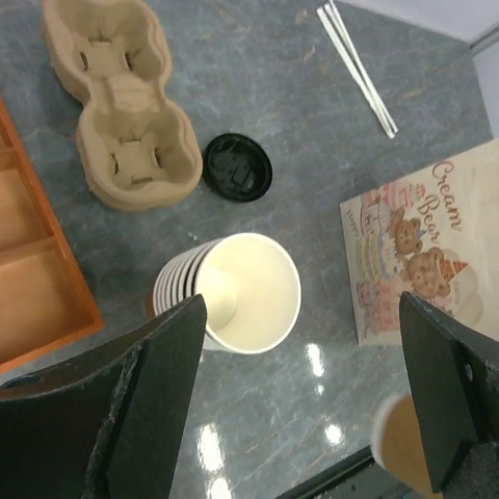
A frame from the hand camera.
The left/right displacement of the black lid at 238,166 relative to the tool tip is 3.3 in left.
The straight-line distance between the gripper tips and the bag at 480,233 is 13.0 in.
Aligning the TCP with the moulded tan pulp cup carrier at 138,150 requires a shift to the left.
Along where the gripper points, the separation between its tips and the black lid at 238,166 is 13.1 in.
